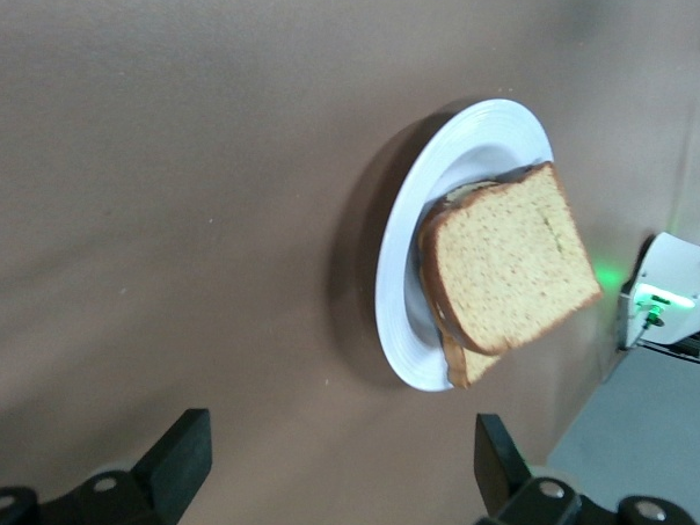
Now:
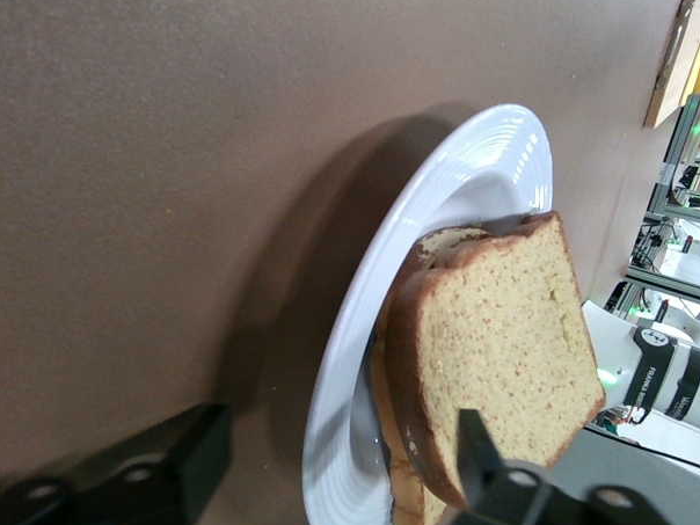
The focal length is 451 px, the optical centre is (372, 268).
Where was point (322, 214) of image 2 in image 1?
[374, 186]
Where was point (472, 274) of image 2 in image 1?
[473, 210]
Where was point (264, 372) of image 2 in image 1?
[353, 277]
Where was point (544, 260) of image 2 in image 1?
[536, 196]
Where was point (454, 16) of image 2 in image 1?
[446, 49]
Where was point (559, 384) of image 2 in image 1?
[552, 280]
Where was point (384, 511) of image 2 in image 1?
[441, 371]
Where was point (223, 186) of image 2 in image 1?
[319, 179]
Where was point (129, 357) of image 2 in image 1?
[288, 264]
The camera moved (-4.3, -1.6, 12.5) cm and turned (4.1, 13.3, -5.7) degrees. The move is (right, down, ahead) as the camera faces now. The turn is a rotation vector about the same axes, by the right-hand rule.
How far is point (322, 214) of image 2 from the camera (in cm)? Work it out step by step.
Same point in image 1: (374, 186)
Lens distortion: small
With the camera's turn undone = (374, 186) rotated by (-4.1, -13.3, 5.7) degrees = (275, 213)
Shift in x = 275 - 322 = -47 px
Pixels from centre = 275 - 372 = -97 px
Depth = (focal length · move right - pixels from centre · move ahead) / shift = (451 · (-4.3) - (-97) · 12.5) / (-47) = (-1939.3 - (-1212.5)) / (-47) = -726.8 / (-47) = 15.5 cm
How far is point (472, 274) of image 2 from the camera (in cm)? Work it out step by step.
Same point in image 1: (473, 210)
Lens distortion: small
With the camera's turn undone = (473, 210) rotated by (-4.1, -13.3, 5.7) degrees = (370, 249)
Shift in x = 370 - 472 = -102 px
Pixels from centre = 370 - 372 = -2 px
Depth = (focal length · move right - pixels from centre · move ahead) / shift = (451 · (-4.3) - (-2) · 12.5) / (-102) = (-1939.3 - (-25)) / (-102) = -1914.3 / (-102) = 18.8 cm
